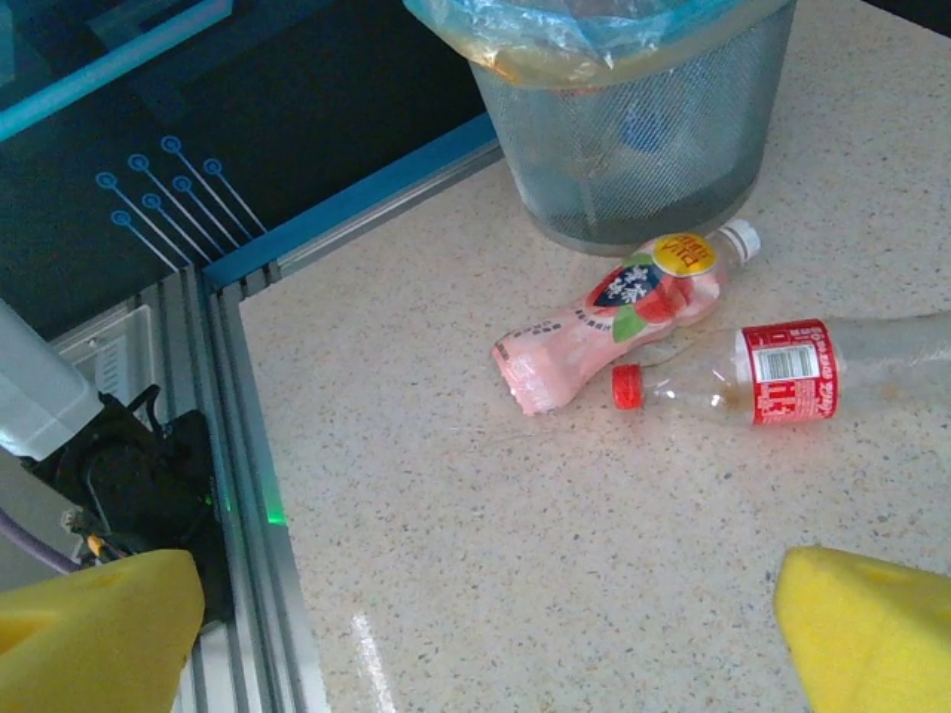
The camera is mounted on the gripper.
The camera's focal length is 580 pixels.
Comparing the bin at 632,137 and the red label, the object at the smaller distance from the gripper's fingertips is the red label.
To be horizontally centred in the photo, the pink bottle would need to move left.
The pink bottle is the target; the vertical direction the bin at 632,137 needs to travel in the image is down.
